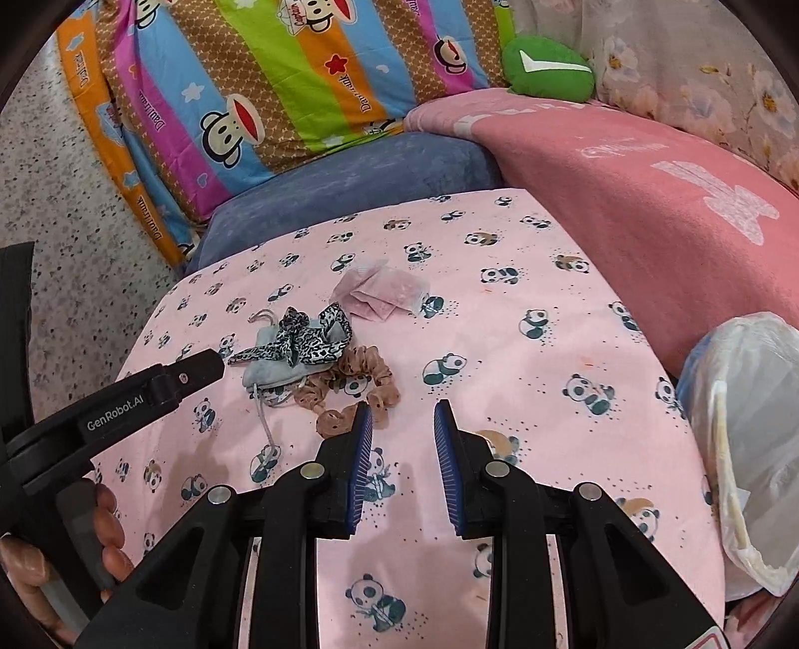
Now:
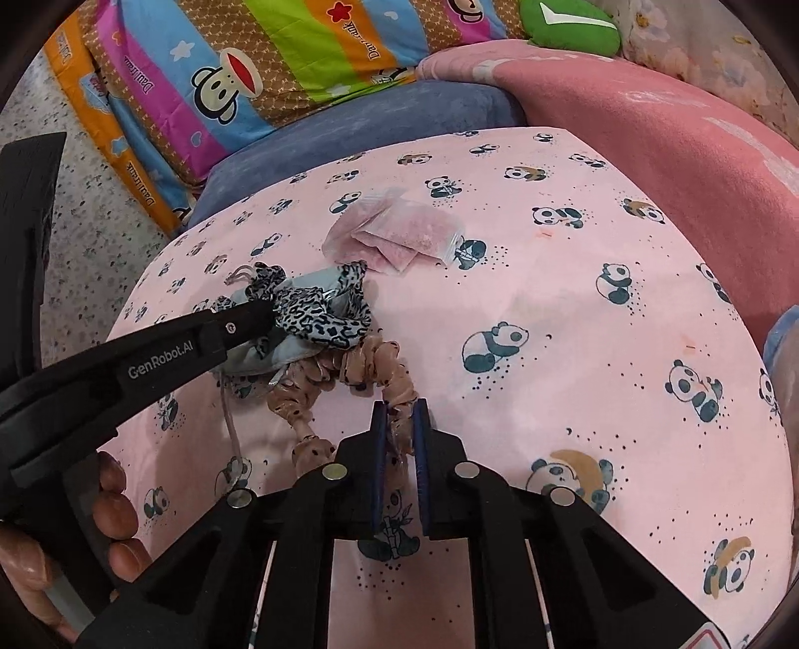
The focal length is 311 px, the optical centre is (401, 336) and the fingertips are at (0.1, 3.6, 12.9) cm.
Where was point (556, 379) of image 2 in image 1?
[482, 388]
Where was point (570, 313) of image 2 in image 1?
[497, 346]
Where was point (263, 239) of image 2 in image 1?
[277, 288]
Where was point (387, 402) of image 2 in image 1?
[370, 401]
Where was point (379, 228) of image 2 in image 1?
[369, 288]
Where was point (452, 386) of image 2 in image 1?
[415, 392]
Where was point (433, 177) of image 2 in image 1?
[410, 243]
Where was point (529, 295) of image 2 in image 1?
[470, 335]
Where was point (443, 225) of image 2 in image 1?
[414, 286]
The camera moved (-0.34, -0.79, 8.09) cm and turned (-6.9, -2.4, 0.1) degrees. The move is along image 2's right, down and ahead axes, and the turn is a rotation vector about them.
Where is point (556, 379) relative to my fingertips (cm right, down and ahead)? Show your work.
In image 1: (482, 388)
Lens distortion: too large to triangulate
Estimated depth ≈ 11.8 cm
Right of the camera ≈ 6.5 cm
Down from the camera ≈ 1.8 cm
Offset = (right, down, depth) − fingertips = (6.5, 1.8, 11.8) − (0.1, 3.6, 12.9) = (6.4, -1.8, -1.1) cm
Is that point where the fingertips would close? no
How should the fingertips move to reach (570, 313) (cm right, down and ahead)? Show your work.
In image 1: (497, 346)
Lens distortion: too large to triangulate
Estimated depth ≈ 13.3 cm
Right of the camera ≈ 8.1 cm
Down from the camera ≈ -1.1 cm
Offset = (right, down, depth) − fingertips = (8.1, -1.1, 13.3) − (0.1, 3.6, 12.9) = (8.0, -4.7, 0.4) cm
Is that point where the fingertips would close? no
